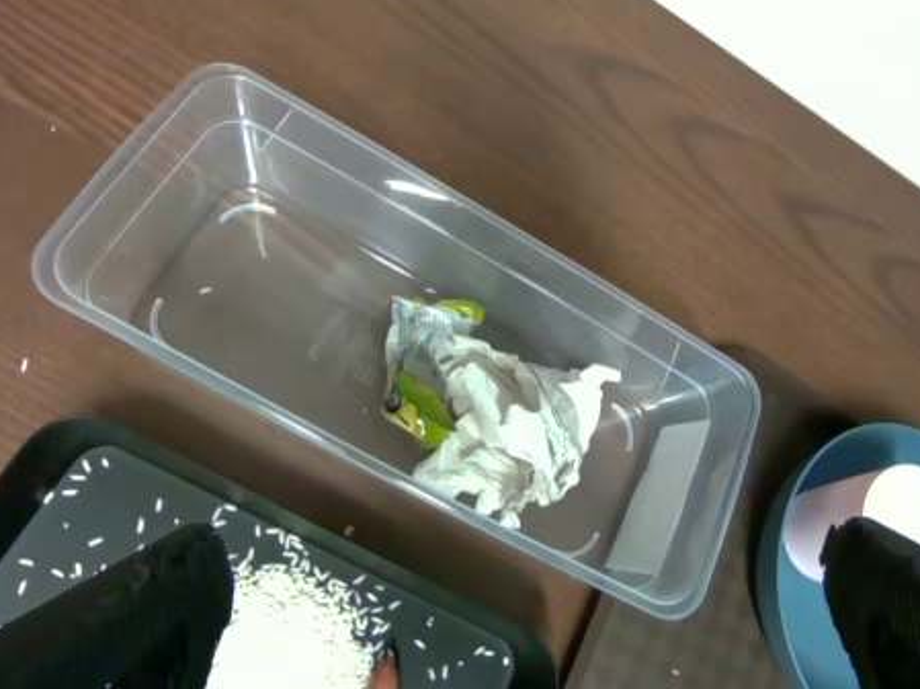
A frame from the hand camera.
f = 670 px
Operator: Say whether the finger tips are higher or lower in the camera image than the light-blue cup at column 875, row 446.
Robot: lower
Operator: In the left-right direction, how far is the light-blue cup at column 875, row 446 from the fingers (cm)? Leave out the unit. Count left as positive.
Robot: -23.5
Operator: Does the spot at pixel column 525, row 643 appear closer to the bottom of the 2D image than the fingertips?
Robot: yes
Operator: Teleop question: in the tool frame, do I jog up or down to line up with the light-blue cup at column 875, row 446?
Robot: down
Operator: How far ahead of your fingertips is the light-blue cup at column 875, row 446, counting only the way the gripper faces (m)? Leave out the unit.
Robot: 0.289
